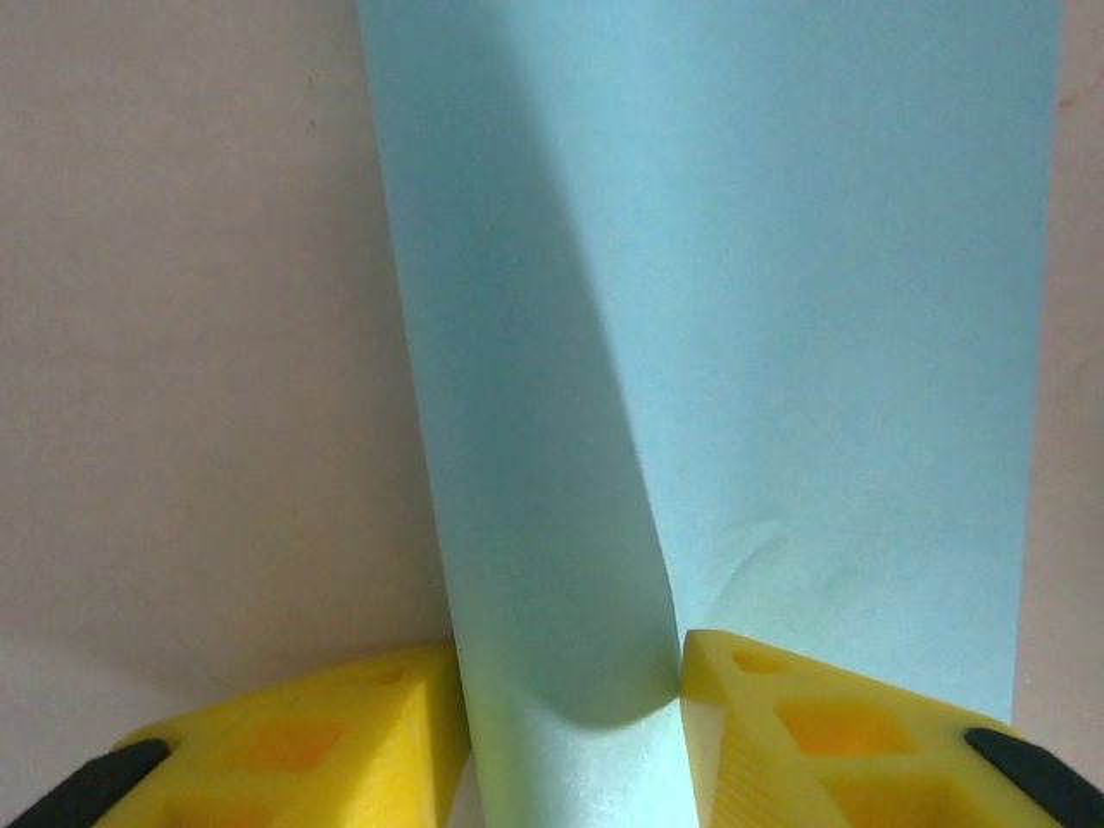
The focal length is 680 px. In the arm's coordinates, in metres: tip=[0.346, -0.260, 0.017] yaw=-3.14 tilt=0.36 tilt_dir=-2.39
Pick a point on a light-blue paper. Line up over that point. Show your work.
Light-blue paper: pixel (718, 242)
Spot straight below the gripper: (564, 665)
Gap right in the picture ≈ 0.019 m
Gap up in the picture ≈ 0.056 m
Picture right, in the arm's axes = (cos(yaw), sin(yaw)) = (cos(-3.14), sin(-3.14)) = (-1.000, -0.002)
Picture up, in the arm's axes = (-sin(yaw), cos(yaw)) = (0.002, -1.000)
Move = gap right × picture right + gap up × picture up = 0.019 × (-1.000, -0.002) + 0.056 × (0.002, -1.000) = (-0.019, -0.056) m
Target = tip + move = (0.346, -0.260) + (-0.019, -0.056) = (0.327, -0.316) m
Distance to move = √((-0.019)² + (-0.056)²) = 0.059 m
Lined up already (within 0.02 m)? 0.059 ≥ 0.02, so no
